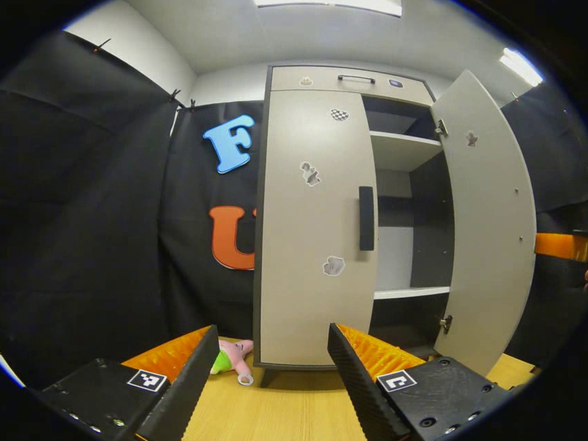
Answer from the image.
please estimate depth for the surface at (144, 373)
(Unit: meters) Around 0.054 metres.
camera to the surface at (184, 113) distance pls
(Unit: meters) Around 0.889 metres.
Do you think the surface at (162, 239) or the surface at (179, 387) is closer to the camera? The surface at (179, 387).
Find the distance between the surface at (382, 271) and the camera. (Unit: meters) Around 0.691 metres.
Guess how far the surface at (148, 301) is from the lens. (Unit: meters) Around 0.635 metres.
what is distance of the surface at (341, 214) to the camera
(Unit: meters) Around 0.426 metres.
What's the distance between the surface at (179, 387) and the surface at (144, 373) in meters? Around 0.017 metres.
